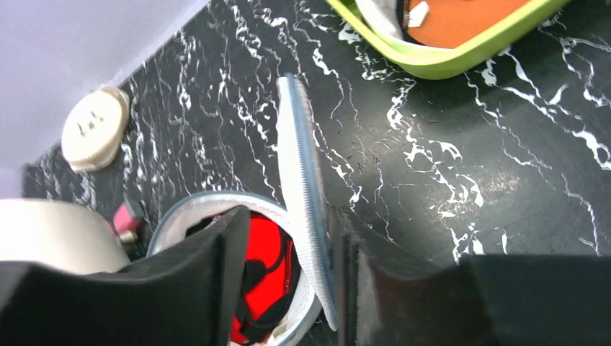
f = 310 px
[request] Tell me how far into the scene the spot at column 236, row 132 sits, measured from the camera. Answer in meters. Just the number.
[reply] 0.486
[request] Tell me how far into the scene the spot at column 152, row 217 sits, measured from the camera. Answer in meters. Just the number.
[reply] 0.530
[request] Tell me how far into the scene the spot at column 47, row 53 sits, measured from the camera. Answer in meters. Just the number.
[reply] 0.615
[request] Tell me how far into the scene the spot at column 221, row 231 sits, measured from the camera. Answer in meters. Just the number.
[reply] 0.106
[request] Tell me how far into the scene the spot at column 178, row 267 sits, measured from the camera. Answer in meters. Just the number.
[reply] 0.075
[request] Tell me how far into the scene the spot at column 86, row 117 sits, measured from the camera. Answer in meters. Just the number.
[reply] 0.656
